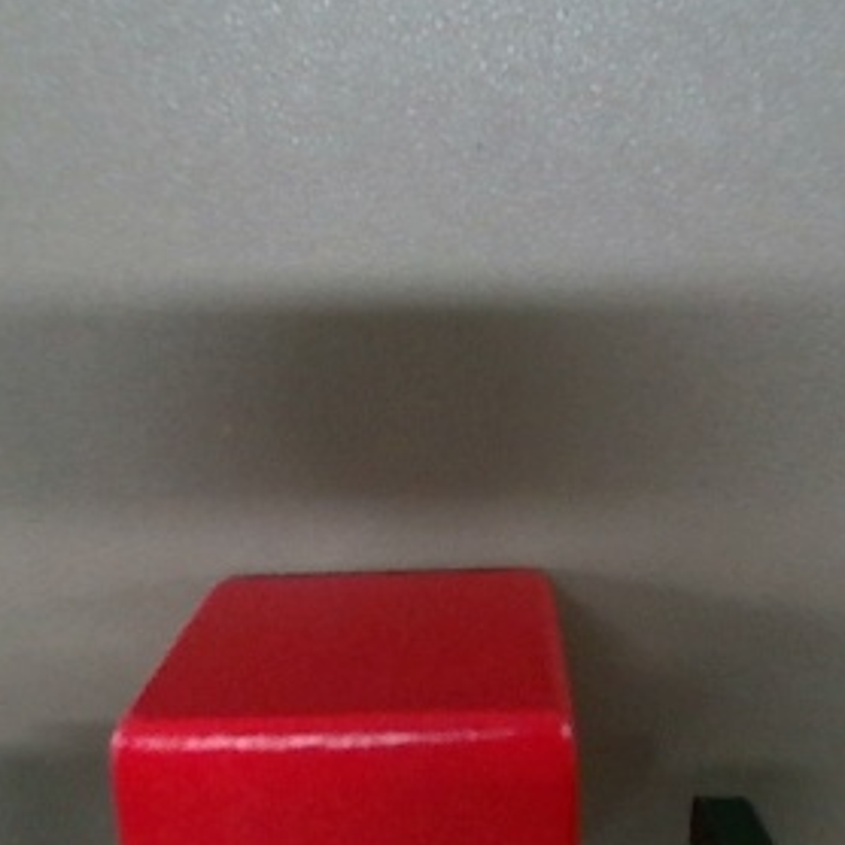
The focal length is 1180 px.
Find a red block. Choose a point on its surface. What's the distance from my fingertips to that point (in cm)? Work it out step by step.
Where the fingertips would meet: at (345, 823), depth ≈ 16.4 cm
Red block: at (344, 788), depth ≈ 11.5 cm
Forward = object depth − fingertip depth = 11.5 − 16.4 = -4.9 cm
Right of the fingertips ≈ 0.3 cm
Down from the fingertips ≈ -2.2 cm
Straight-line distance = √(forward² + right² + down²) = √((-4.9)² + 0.3² + (-2.2)²) = 5.4 cm
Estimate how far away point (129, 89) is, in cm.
15.2
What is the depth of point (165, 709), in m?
0.119
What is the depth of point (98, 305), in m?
0.157
